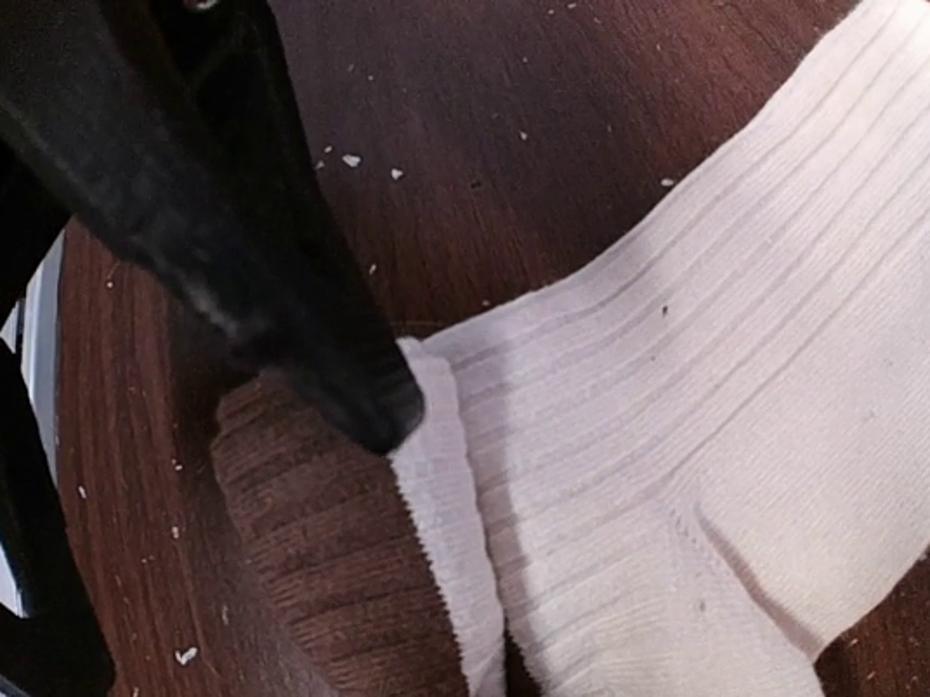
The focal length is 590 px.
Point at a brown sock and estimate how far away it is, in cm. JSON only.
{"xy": [344, 573], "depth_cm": 7.5}
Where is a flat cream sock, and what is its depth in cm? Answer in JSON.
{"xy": [682, 469], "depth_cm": 9.0}
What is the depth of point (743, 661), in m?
0.076
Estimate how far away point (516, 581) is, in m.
0.092
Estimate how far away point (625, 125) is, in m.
0.111
